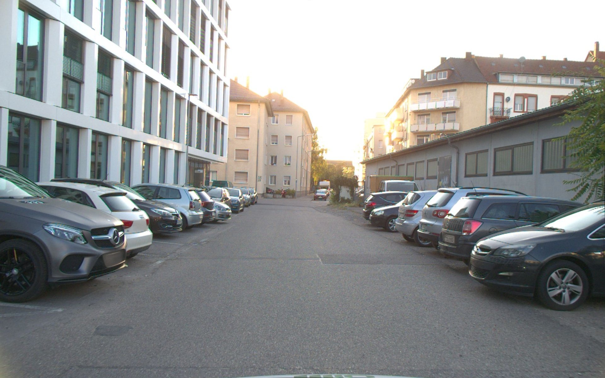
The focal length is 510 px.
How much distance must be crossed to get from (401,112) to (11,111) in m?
68.0

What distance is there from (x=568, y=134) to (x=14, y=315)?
12555 millimetres

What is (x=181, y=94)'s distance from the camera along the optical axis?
109 feet

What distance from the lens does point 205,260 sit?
1075 centimetres

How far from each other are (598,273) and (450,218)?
347cm

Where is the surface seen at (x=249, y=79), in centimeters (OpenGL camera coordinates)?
(-834, 1456, -7303)

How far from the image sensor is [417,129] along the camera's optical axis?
70236mm

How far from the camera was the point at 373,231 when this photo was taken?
18726 millimetres

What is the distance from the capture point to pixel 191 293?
24.3ft

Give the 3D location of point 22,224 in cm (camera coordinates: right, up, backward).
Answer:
(-342, -44, -609)

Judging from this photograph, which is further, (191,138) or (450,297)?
(191,138)

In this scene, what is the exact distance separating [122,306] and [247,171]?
5941cm

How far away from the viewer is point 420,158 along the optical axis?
30023 millimetres

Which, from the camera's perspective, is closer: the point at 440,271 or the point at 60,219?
the point at 60,219

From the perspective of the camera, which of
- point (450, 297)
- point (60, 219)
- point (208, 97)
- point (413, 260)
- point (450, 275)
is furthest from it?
point (208, 97)

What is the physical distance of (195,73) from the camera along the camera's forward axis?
36844 mm

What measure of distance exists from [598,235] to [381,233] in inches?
455

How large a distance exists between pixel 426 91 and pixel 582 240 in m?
66.6

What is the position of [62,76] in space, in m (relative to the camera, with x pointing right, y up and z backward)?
(-8.98, 3.84, -18.67)

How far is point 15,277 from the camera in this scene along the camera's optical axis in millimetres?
6363

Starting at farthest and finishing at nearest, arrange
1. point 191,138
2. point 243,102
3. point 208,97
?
point 243,102 → point 208,97 → point 191,138

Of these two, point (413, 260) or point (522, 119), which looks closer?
point (413, 260)

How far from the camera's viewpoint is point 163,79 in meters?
29.4
